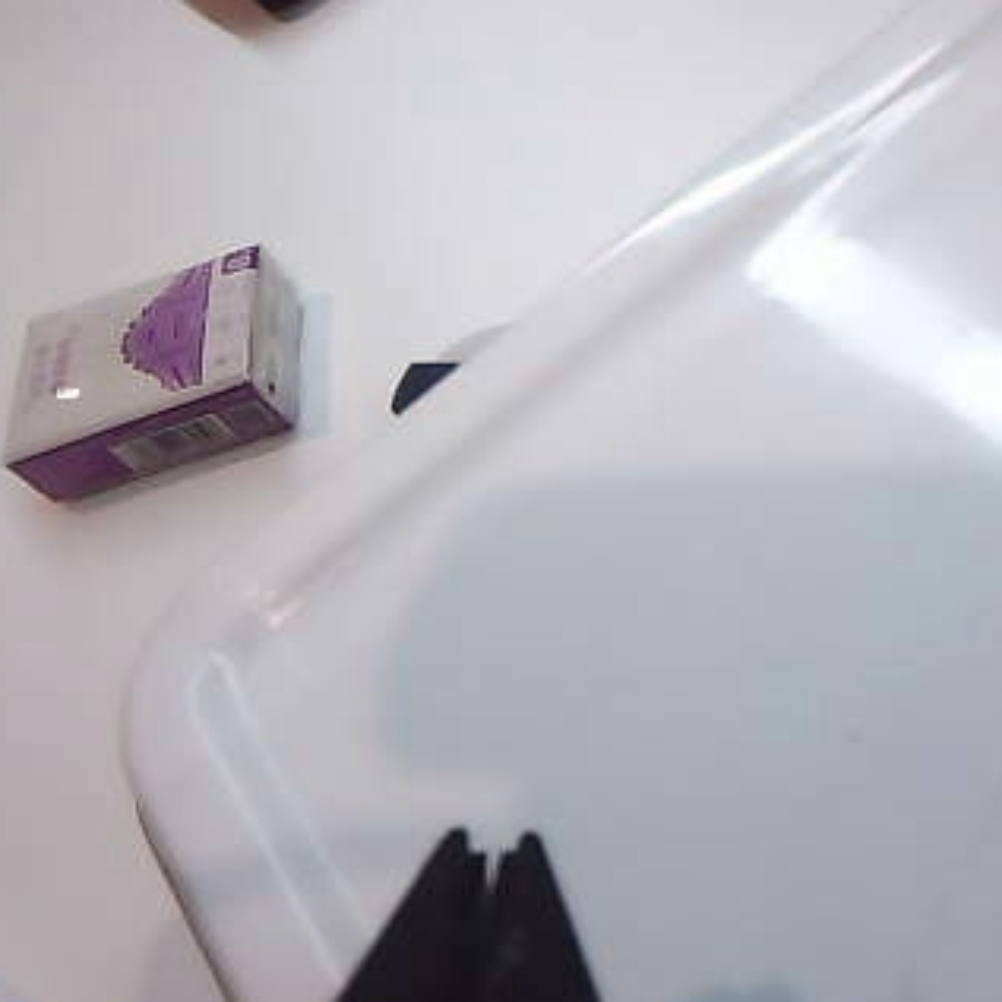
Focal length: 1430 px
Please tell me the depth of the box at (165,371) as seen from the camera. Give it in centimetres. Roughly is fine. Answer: ~39 cm.
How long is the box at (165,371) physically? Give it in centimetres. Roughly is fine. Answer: ~8 cm.
